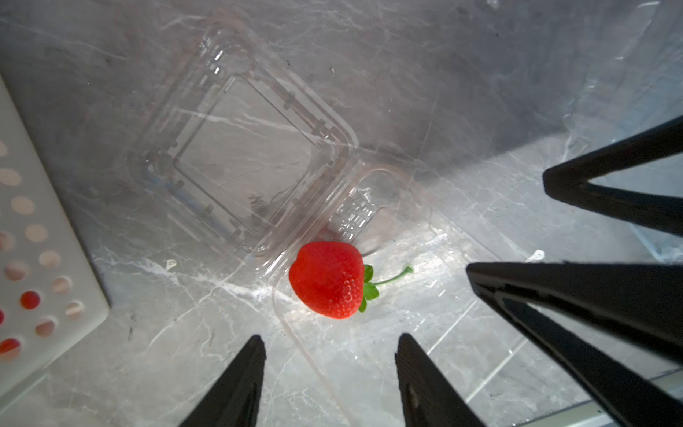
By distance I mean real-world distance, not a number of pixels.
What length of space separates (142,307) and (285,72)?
0.552ft

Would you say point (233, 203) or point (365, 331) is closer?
point (233, 203)

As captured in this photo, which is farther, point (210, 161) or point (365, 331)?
point (365, 331)

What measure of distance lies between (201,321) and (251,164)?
10.4 centimetres

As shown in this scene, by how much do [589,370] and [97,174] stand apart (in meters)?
0.24

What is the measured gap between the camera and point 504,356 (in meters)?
0.19

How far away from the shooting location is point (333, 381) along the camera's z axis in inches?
6.99

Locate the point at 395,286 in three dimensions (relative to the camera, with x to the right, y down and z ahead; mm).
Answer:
(36, 47, 171)

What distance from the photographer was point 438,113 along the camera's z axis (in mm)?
156

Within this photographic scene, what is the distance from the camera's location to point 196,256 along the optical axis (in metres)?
0.16

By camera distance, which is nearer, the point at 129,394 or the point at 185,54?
the point at 185,54

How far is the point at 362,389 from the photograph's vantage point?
0.592 ft

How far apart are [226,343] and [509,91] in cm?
24.1

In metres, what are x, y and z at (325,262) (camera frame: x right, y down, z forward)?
(-0.009, 0.024, 0.131)

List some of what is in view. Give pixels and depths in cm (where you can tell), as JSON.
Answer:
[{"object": "lid", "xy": [247, 155], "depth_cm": 15.0}, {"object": "open clear container", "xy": [354, 216]}]

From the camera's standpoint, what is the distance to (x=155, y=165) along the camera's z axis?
5.71 inches

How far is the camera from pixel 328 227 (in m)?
0.16

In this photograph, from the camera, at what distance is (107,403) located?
0.545 ft
